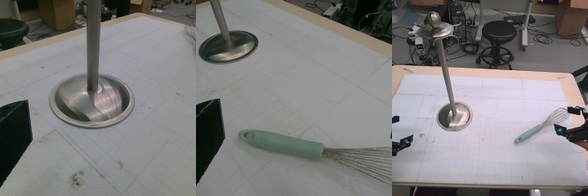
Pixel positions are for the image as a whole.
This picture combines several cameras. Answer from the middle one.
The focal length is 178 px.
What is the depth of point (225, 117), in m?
0.301
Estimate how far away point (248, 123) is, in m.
0.291
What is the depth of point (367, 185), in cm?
22.1
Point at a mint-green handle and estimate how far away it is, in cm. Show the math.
Pixel: (282, 143)
Edge pixels: (239, 134), (322, 152)
Size in pixels = sqrt((322 - 239)**2 + (152 - 134)**2) = 85 px
Physical size ~ 12.2 cm
Depth = focal length * physical size / size in pixels = 178 * 12.2 / 85 = 25.5 cm
